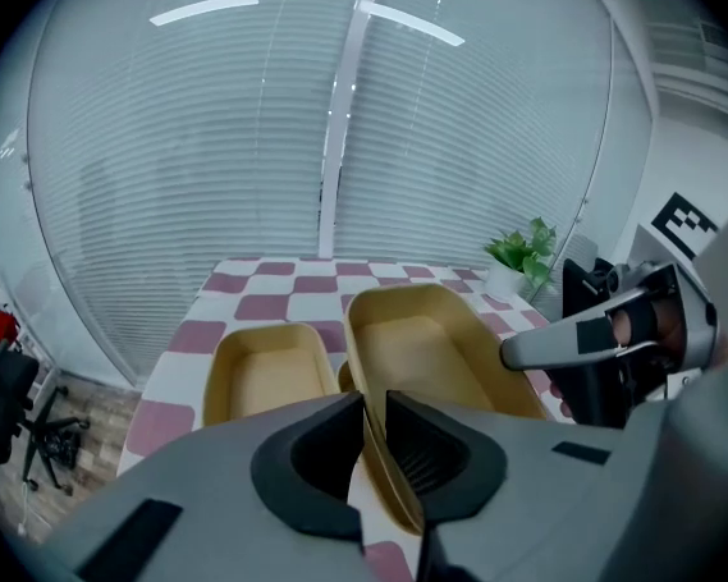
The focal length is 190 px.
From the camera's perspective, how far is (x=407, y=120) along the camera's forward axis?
0.363 meters

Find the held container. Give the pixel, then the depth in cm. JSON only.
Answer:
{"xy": [430, 347], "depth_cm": 15.8}

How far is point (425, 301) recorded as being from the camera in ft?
0.558

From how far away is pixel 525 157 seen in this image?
43.7cm

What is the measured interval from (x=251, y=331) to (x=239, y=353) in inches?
1.27

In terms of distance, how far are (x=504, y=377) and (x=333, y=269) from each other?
388 mm

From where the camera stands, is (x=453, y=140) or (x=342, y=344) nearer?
(x=342, y=344)

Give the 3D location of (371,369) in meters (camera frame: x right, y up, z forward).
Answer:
(0.006, -0.062, 0.145)

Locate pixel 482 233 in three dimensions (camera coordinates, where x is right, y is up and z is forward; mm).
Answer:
(400, 198, 575)

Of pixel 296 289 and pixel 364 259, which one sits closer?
pixel 296 289

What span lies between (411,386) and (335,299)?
23.4 cm

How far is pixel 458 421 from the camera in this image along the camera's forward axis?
0.209 feet

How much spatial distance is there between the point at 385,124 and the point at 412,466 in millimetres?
551

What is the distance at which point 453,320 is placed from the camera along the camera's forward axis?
163 mm

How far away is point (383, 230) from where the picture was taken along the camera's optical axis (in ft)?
1.683

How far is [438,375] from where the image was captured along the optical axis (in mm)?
146

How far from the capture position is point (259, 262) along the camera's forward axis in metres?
0.423

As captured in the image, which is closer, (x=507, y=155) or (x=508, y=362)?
(x=508, y=362)
